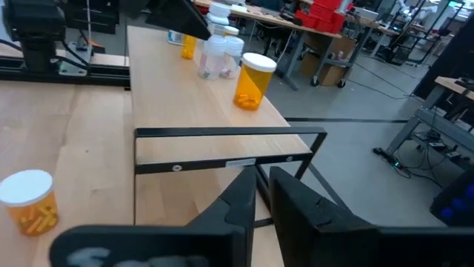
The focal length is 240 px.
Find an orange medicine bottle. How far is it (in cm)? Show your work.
Location: (259, 66)
Endpoints: (244, 108), (261, 54)
Apparent size = sqrt((261 - 244)^2 + (108 - 54)^2) = 57 px
Actual size: about 7.4 cm
Distance from the camera = focal length * actual size / apparent size = 240 * 7.4 / 57 = 31.2 cm
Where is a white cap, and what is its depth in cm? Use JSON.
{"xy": [25, 188], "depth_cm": 24.7}
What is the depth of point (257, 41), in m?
3.585
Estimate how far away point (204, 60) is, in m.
0.363
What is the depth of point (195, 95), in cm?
32.8
